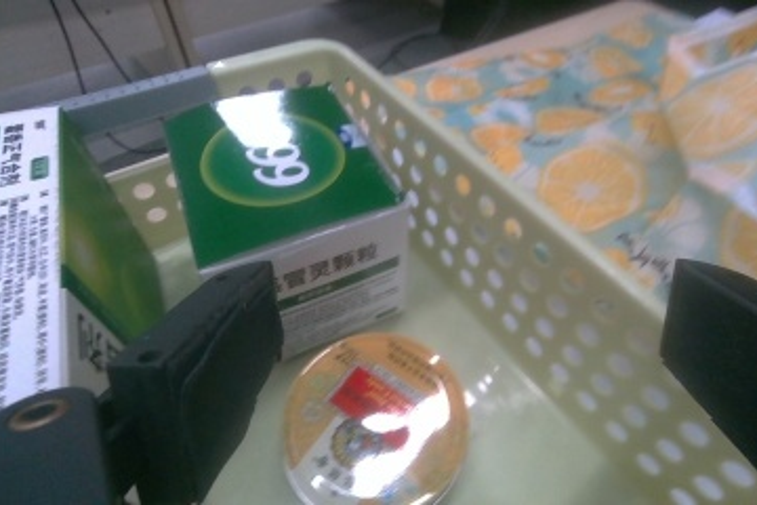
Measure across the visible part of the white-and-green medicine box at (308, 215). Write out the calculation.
Physical span ≈ 7.5 cm
Endpoints: (193, 244), (401, 192)
Apparent span = √((401 - 193)² + (244 - 192)²) = 214 px
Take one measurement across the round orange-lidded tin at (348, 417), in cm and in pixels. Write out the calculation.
Physical span ≈ 6.7 cm
Endpoints: (284, 417), (465, 417)
Apparent span = 465 - 284 = 181 px
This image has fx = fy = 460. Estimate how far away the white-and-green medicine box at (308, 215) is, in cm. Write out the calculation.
Distance from the camera = focal length × physical span / apparent span = 460 × 7.5 / 214 = 16.1 cm
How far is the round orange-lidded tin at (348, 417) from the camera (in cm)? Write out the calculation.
Distance from the camera = focal length × physical span / apparent span = 460 × 6.7 / 181 = 17.0 cm
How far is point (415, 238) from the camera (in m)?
0.244
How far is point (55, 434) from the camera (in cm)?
5.1
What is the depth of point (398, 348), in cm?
18.9
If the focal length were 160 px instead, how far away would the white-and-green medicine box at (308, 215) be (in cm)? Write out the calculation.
Distance from the camera = focal length × physical span / apparent span = 160 × 7.5 / 214 = 5.6 cm
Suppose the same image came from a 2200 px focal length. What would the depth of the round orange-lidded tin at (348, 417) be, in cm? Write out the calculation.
Distance from the camera = focal length × physical span / apparent span = 2200 × 6.7 / 181 = 81.4 cm
